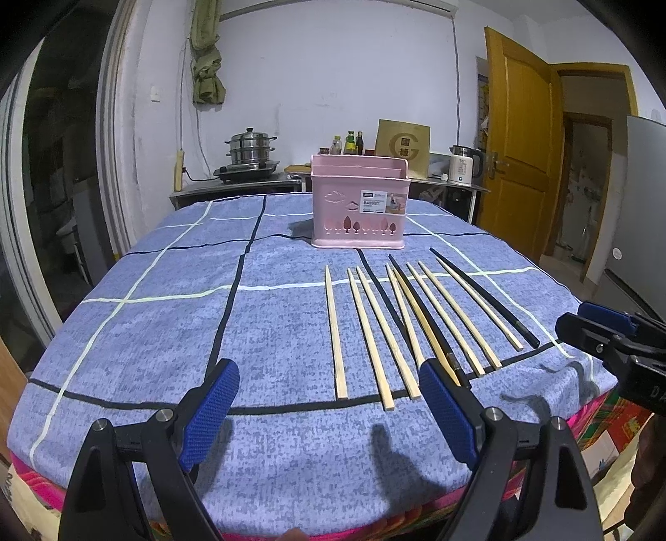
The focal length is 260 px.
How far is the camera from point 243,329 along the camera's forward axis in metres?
0.219

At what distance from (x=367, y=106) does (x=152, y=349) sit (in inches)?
71.42

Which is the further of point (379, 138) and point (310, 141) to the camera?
point (310, 141)

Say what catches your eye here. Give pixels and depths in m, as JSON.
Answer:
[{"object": "blue checked cloth", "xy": [271, 325], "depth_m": 0.228}, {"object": "pink basket", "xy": [360, 206], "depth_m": 0.356}]

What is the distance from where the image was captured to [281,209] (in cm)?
57.3

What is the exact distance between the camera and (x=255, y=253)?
338 mm

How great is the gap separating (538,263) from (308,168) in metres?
2.009

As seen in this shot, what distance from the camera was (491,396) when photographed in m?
0.153

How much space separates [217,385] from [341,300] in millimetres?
186

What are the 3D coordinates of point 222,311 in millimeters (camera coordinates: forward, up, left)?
(240, -20, 108)

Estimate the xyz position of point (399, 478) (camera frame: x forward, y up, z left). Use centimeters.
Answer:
(10.9, -10.2, -3.8)

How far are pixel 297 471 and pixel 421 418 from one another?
3.34 inches

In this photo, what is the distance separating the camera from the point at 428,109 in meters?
1.376

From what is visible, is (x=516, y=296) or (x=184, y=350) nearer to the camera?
(x=184, y=350)

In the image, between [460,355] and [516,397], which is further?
[460,355]

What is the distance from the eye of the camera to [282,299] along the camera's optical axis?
26.3 cm

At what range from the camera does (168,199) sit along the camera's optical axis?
1124 mm

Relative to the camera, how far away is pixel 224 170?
1.174 m
